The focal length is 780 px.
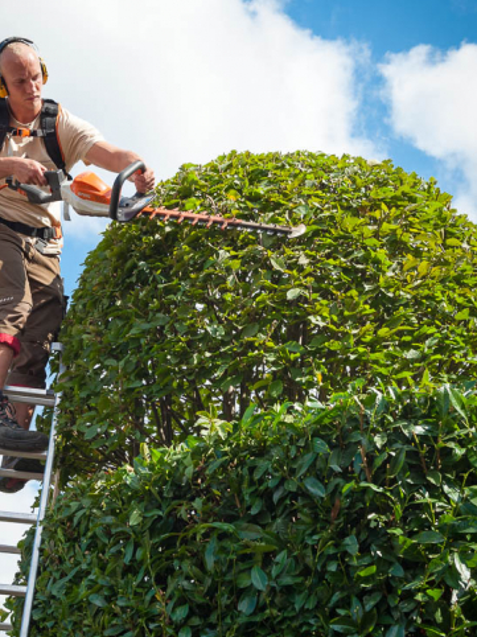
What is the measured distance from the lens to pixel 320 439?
8.80 feet

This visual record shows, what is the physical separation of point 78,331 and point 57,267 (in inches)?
30.9

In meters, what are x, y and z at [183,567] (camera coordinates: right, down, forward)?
(-0.20, 0.91, 2.79)

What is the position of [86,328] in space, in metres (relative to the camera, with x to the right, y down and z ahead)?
(-0.85, 0.05, 4.30)

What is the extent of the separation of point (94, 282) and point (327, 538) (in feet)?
7.94

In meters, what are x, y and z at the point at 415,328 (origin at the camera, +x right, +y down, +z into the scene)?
(0.85, 0.05, 3.77)

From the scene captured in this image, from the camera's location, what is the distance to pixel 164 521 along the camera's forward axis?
116 inches

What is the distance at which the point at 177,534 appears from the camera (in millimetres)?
2892

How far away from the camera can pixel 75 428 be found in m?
4.04

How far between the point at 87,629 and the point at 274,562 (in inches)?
37.5

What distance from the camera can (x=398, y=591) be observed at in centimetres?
245

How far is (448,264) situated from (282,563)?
83.1 inches

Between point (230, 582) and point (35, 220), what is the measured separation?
9.65ft

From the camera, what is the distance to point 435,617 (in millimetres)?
2388

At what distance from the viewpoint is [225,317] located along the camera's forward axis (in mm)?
3791

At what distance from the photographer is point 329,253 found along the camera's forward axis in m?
3.93

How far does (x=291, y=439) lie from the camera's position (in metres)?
2.77

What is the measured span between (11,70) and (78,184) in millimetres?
898

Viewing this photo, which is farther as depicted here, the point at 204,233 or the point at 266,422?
the point at 204,233

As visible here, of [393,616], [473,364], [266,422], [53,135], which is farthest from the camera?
[53,135]

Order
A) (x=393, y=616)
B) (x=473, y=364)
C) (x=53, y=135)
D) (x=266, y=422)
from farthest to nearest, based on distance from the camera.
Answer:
1. (x=53, y=135)
2. (x=473, y=364)
3. (x=266, y=422)
4. (x=393, y=616)

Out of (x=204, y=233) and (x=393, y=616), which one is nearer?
(x=393, y=616)

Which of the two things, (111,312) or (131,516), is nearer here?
(131,516)
